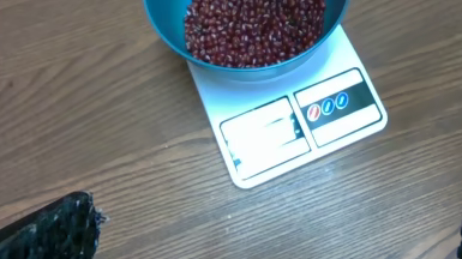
What is the fingertip distance to the beans in m? 0.280 m
gripper axis vs the white scale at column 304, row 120: inside 0.05 m? no
